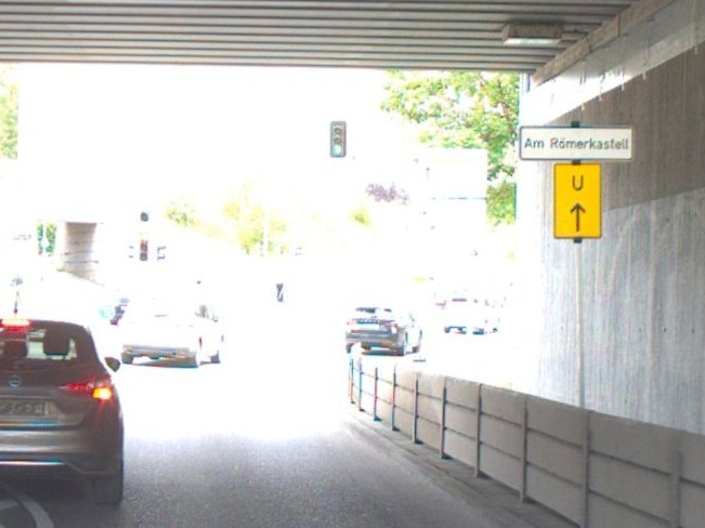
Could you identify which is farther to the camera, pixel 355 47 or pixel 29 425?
pixel 355 47

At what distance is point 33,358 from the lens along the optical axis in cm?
1294

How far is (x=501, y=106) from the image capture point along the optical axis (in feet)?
146

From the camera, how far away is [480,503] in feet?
46.2

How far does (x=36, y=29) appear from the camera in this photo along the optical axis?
2240cm

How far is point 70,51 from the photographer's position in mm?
24313

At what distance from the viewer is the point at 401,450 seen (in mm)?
19194

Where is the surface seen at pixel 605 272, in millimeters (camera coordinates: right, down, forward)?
(3052, 103, 21752)

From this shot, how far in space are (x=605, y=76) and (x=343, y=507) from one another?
9276 millimetres

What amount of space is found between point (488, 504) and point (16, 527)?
373 centimetres

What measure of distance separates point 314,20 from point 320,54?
2673 mm

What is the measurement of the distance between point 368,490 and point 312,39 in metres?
8.92

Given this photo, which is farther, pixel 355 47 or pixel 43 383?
pixel 355 47

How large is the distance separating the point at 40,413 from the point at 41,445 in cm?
23

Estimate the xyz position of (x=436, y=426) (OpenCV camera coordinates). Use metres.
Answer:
(0.90, 1.68, 19.06)

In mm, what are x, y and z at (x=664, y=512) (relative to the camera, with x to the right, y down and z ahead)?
(1756, 1347, 10136)

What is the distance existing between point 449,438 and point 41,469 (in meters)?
6.29

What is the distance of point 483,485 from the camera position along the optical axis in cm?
1507

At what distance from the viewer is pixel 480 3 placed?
2077cm

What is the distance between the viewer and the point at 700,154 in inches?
708
